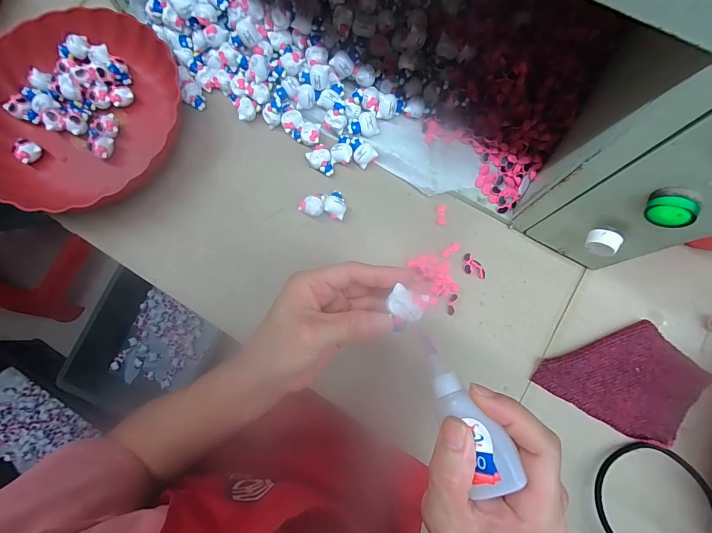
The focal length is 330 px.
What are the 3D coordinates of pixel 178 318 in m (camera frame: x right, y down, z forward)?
(-0.564, 0.164, 1.026)

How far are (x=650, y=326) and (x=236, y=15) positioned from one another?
1.833 ft

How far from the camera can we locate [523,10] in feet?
1.28

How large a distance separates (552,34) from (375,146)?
0.766 ft

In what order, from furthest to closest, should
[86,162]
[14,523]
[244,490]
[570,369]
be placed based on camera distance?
[86,162] → [570,369] → [244,490] → [14,523]

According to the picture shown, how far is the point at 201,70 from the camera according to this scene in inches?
15.68

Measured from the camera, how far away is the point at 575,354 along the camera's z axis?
1.160ft

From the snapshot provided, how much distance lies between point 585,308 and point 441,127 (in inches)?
10.18

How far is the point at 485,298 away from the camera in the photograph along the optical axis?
1.211 ft

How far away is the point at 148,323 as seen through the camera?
102.8 centimetres

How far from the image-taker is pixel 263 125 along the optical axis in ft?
1.34

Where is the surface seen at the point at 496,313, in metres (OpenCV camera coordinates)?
(0.154, 0.052, 0.366)

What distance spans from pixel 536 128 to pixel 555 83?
59 mm

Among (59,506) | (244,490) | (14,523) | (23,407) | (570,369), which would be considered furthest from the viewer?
(23,407)

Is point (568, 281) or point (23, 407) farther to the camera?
point (23, 407)

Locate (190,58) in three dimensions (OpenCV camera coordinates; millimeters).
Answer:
(-201, -250, 398)

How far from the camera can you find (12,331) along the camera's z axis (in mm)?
1014

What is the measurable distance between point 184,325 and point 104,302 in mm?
221

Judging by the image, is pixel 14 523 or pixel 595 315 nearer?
pixel 14 523

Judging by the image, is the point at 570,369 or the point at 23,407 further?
the point at 23,407

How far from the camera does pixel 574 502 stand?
335 mm

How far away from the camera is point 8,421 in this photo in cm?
93.2

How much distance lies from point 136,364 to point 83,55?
90.2cm
